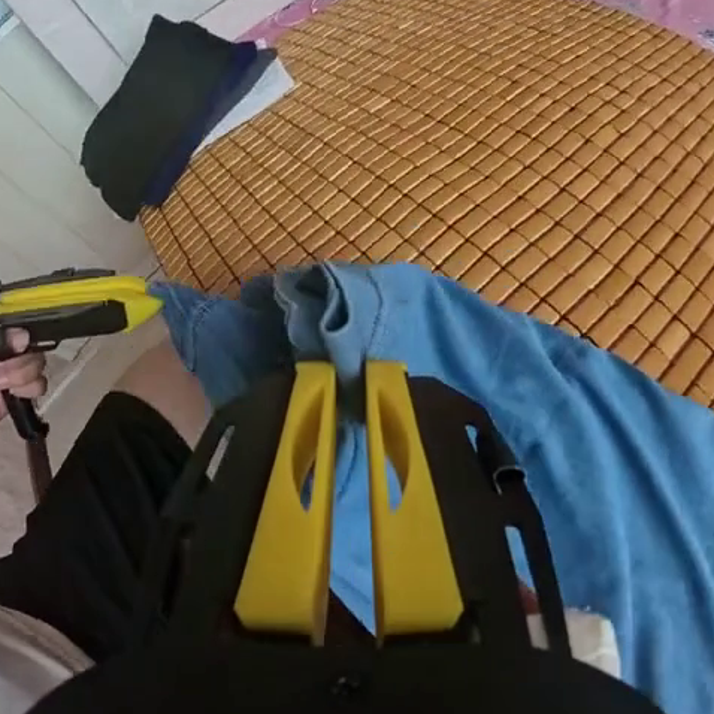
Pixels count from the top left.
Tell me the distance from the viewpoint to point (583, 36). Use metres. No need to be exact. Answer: 0.50
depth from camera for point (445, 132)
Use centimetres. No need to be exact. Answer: 50
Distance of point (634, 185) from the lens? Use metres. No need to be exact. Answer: 0.38
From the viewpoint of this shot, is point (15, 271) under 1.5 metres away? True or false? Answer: True.
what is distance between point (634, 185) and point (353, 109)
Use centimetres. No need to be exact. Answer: 41
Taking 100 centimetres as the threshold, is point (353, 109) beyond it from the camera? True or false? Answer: False.
